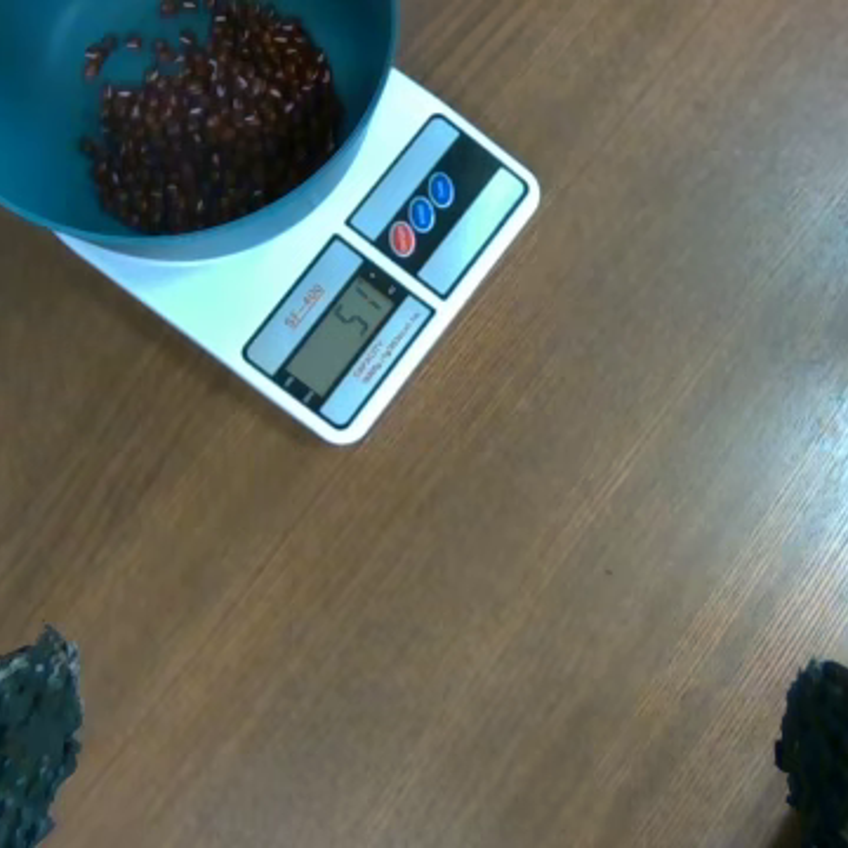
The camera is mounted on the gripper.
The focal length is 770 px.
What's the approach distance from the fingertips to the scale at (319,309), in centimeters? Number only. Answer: 24.7
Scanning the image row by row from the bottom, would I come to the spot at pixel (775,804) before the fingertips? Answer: yes
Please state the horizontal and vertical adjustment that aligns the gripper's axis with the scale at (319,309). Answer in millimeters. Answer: 54 to the left, then 28 down
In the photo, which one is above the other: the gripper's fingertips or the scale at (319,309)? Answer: the scale at (319,309)
